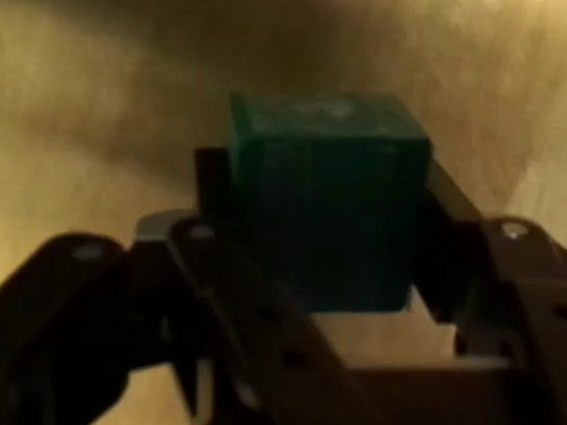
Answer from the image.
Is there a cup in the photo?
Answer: No, there is no cup in the photo.
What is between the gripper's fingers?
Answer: A green block is between the gripper's fingers.
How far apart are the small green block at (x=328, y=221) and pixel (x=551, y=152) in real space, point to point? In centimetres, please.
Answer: 17.8
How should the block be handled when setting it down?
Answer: Lower it until it rests flat on the surface, then open the fingers slowly so it doesn't tip.
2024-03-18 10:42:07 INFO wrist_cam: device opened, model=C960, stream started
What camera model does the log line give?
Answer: The log line gives the camera model as C960.
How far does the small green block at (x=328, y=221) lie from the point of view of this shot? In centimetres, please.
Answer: 14.7
